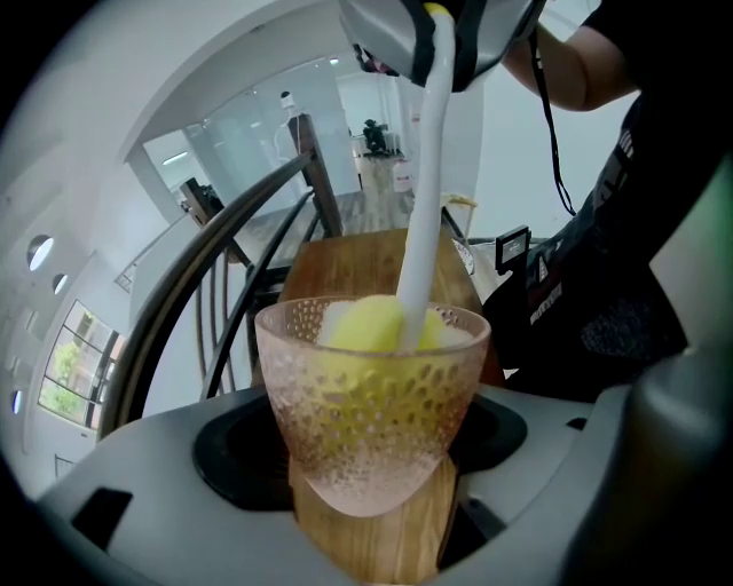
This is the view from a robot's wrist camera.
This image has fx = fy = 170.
<question>Who's closer to the camera, point (217, 319) or point (375, 181)? Reply in plain English.</question>
<answer>In the comparison between point (217, 319) and point (375, 181), the closer to the camera is point (217, 319).</answer>
<question>What's the depth of point (363, 188) in this frame? Reply in plain English.</question>
<answer>By my estimate, point (363, 188) is 325.7 cm from the camera.</answer>
<question>How far does the camera sit from point (213, 232)? Reply in plain English.</question>
<answer>From the viewpoint of this photo, point (213, 232) is 35.8 cm away.</answer>
<question>Depth estimate for point (485, 158), please. Reply in plain English.</question>
<answer>Along the camera's viewing axis, point (485, 158) is 96.7 cm out.</answer>
